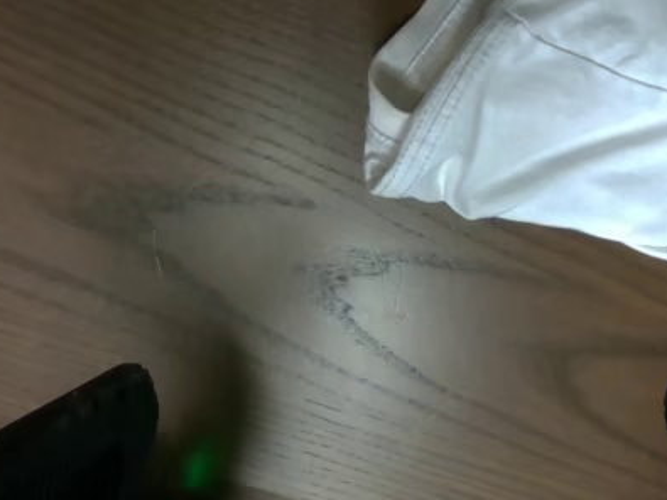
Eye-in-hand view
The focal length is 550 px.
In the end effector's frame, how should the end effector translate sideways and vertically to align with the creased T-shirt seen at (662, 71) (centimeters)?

right by 9.2cm; up by 2.5cm

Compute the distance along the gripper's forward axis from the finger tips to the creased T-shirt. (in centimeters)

12.7cm

